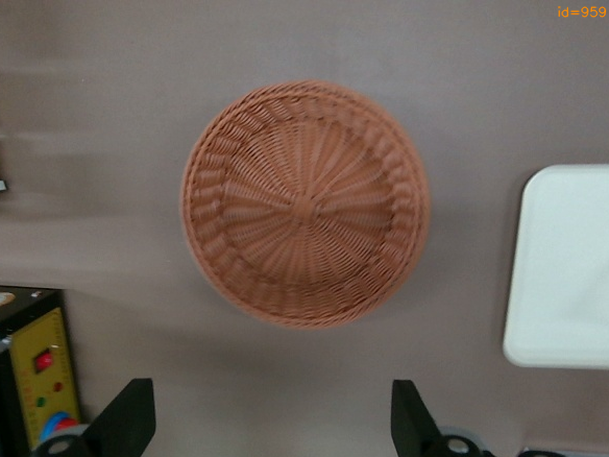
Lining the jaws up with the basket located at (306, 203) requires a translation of 14 mm right and 60 mm up.
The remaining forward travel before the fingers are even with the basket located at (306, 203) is 362 mm.
